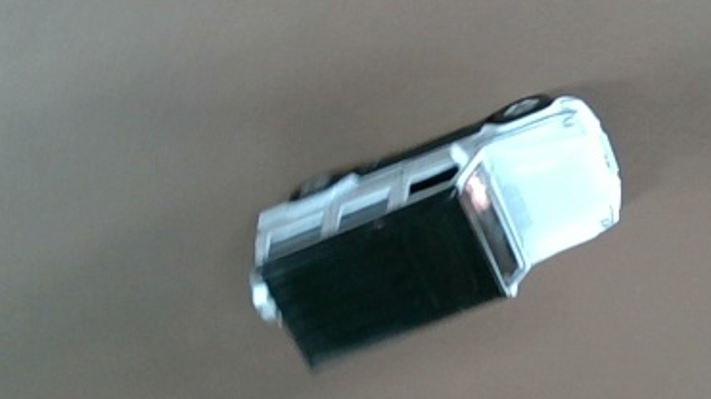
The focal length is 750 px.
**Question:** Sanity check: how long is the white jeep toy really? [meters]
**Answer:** 0.133 m

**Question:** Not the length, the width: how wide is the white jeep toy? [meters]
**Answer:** 0.062 m

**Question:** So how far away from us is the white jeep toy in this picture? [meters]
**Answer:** 0.237 m

